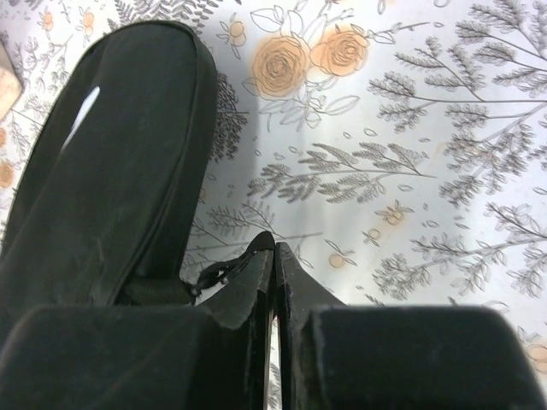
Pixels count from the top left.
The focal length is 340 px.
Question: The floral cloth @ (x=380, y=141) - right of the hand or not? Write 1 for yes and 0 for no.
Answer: 1

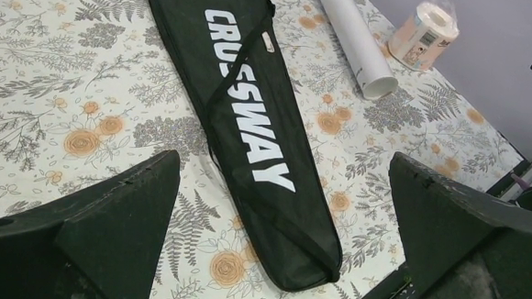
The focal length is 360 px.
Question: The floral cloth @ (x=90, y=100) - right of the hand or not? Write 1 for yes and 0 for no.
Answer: 0

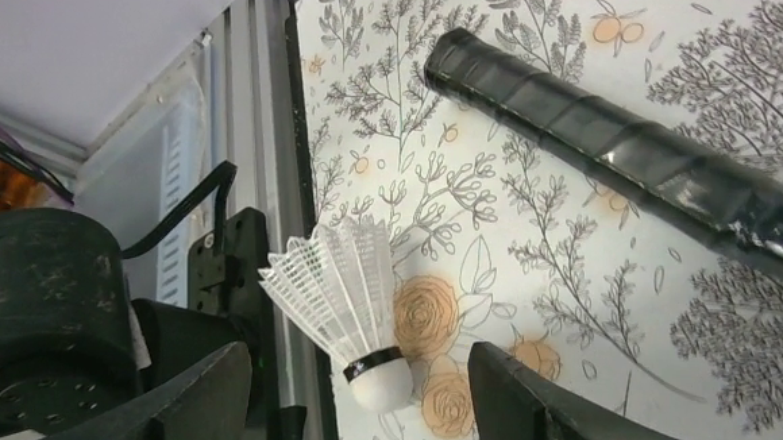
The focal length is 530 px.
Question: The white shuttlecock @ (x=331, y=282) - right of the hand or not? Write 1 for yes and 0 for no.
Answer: 0

